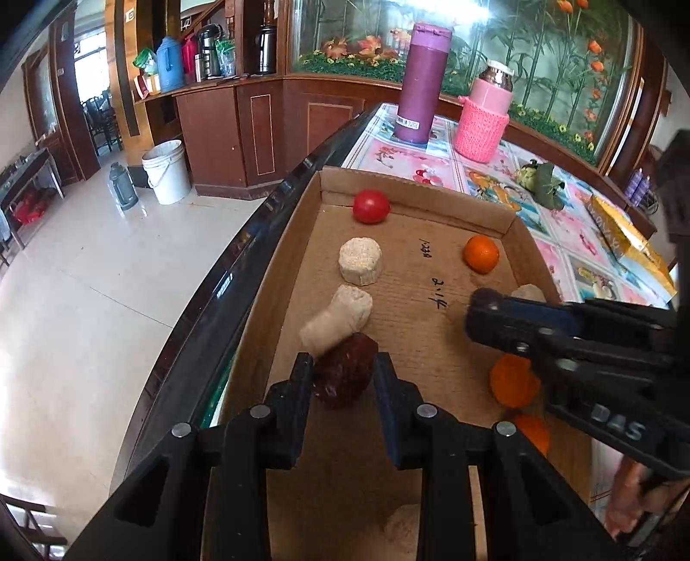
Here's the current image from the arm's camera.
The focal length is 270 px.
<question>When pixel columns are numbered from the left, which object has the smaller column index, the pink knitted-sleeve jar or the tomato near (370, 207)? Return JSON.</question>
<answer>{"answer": "the tomato"}</answer>
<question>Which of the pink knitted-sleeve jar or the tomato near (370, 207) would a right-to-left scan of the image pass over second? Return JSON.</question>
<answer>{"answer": "the tomato"}</answer>
